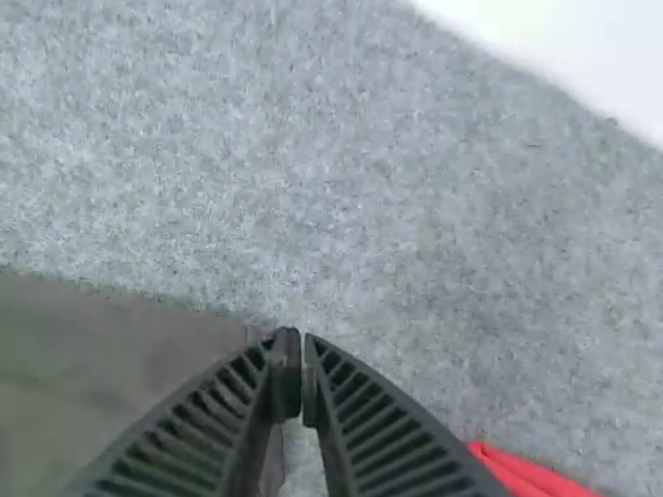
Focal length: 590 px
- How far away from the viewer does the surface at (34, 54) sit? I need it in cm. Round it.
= 27
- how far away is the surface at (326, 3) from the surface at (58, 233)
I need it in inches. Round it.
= 7
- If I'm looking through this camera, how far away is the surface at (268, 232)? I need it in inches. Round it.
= 11
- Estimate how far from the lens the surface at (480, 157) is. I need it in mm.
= 323
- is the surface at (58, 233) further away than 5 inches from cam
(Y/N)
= Y
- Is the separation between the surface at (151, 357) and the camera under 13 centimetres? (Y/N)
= N
